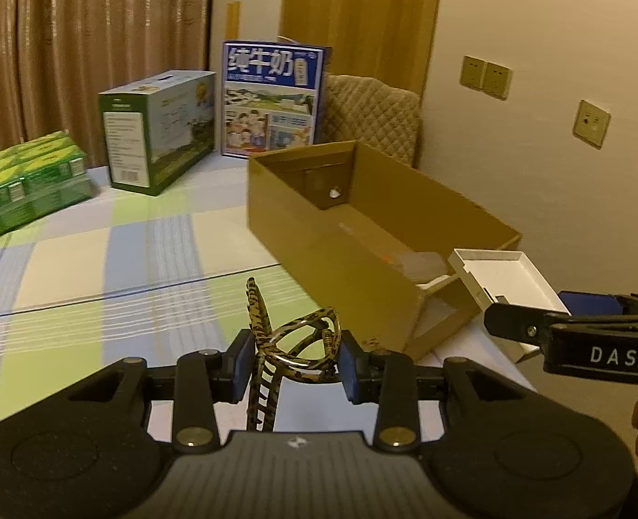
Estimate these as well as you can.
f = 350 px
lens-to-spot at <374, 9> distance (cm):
75.2
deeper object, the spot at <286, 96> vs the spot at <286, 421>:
spot at <286, 96>
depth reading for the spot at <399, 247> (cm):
56.6
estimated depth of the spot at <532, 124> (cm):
70.6
